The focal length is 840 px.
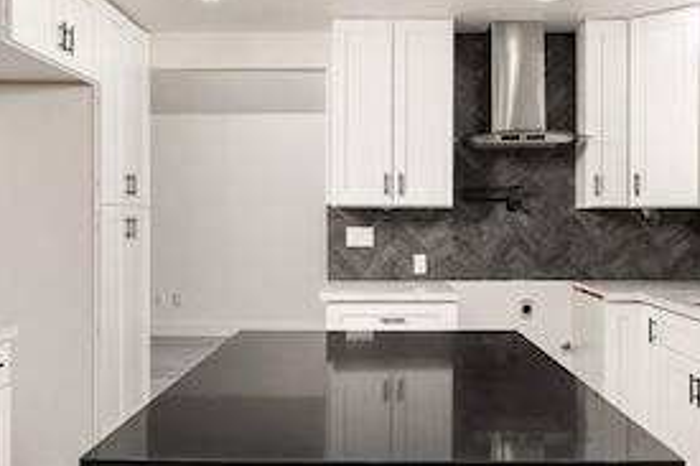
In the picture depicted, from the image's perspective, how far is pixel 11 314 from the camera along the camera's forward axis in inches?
166

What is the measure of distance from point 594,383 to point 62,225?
9.46 feet

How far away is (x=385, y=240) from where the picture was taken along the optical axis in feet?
16.7

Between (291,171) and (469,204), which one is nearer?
(469,204)

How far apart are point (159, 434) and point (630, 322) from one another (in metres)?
3.32

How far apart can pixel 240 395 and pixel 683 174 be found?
331cm

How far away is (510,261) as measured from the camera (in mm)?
5049

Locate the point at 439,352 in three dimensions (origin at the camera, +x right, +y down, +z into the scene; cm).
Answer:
(25, 33, 233)

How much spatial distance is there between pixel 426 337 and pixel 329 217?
8.25ft

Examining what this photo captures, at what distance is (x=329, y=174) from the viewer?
4689mm

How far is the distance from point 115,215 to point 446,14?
2.08 metres

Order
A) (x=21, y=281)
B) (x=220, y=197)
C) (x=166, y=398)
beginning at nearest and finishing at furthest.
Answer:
(x=166, y=398)
(x=21, y=281)
(x=220, y=197)

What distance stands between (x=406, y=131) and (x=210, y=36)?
130 centimetres

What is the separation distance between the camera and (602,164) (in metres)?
4.68

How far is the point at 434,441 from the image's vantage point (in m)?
1.34

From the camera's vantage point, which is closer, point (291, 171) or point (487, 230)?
point (487, 230)

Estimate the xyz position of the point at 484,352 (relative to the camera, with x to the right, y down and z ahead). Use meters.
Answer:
(0.38, 0.33, 2.33)

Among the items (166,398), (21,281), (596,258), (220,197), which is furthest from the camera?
(220,197)

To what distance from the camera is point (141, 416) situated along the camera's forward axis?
153 centimetres

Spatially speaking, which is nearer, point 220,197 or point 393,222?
point 393,222

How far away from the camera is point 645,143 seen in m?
4.48

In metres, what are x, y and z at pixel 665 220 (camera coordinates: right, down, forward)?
(1.89, -0.08, 4.98)

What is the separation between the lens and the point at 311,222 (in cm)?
944
